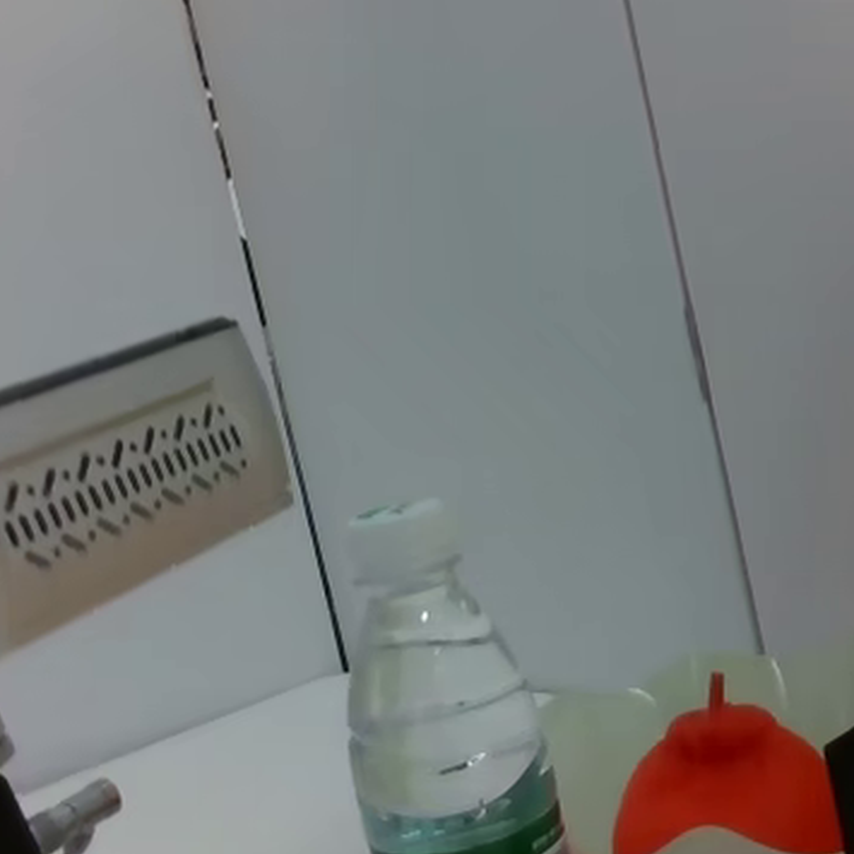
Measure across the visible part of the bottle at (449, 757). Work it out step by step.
Real span ≈ 5.8 cm
Opposite edges: (353, 780), (543, 735)
Span in the image = √((543 - 353)² + (780 - 735)²) = 195 px
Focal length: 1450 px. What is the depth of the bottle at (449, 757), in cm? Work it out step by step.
Depth = focal length · real span / span in the image = 1450 · 5.8 / 195 = 43.1 cm
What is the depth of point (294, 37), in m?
0.90
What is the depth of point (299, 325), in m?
0.97
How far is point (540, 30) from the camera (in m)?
0.73
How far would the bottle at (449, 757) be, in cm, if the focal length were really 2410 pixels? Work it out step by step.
Depth = focal length · real span / span in the image = 2410 · 5.8 / 195 = 71.7 cm
